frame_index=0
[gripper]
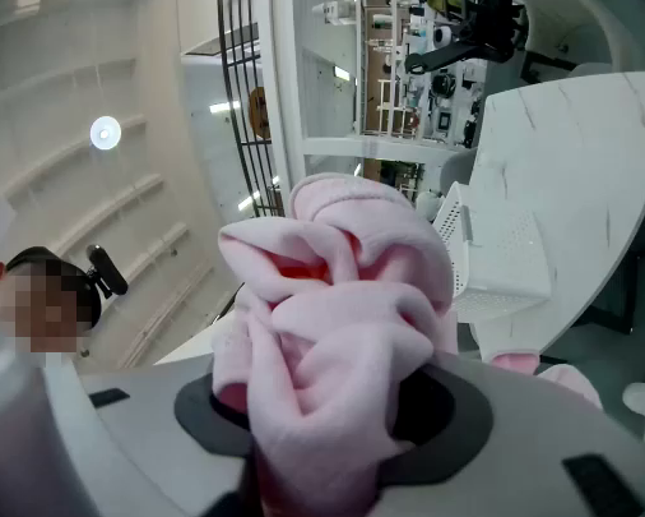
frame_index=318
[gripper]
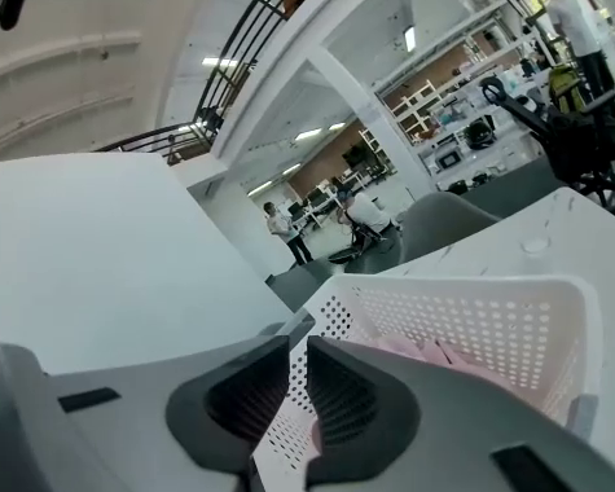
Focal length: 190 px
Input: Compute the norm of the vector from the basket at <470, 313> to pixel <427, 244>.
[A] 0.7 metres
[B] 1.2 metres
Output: [A] 0.7 metres
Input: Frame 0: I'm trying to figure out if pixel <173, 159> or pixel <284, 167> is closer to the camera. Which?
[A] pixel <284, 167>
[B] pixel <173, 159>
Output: [A] pixel <284, 167>
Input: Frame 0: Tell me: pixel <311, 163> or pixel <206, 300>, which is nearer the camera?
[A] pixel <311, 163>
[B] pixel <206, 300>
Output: [A] pixel <311, 163>
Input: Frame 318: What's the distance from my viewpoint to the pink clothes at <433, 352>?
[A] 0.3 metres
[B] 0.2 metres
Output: [B] 0.2 metres
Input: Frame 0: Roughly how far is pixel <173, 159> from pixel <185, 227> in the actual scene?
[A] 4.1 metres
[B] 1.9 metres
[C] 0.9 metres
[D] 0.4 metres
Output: [B] 1.9 metres
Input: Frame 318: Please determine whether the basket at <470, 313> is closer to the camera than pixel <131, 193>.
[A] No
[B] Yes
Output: [B] Yes
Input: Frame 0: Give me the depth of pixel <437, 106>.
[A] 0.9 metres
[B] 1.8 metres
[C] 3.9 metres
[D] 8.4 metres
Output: [B] 1.8 metres
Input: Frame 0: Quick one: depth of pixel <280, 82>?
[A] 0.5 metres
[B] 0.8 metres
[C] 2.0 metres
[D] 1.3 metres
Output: [C] 2.0 metres
